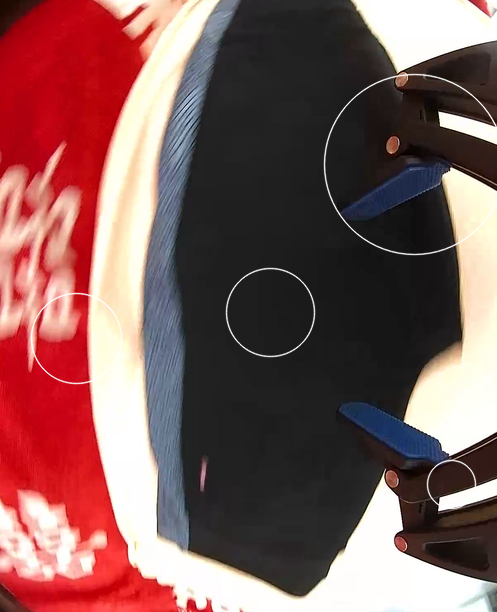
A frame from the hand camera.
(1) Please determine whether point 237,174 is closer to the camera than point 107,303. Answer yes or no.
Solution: Yes
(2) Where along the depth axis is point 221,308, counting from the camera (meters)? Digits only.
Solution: 0.175
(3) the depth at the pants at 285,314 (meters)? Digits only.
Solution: 0.161
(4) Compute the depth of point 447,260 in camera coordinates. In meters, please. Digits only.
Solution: 0.129
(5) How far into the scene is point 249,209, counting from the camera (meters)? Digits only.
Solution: 0.158
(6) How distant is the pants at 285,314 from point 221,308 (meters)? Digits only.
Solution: 0.044
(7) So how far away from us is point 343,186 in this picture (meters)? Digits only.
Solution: 0.139
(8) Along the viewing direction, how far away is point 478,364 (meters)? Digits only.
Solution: 0.134
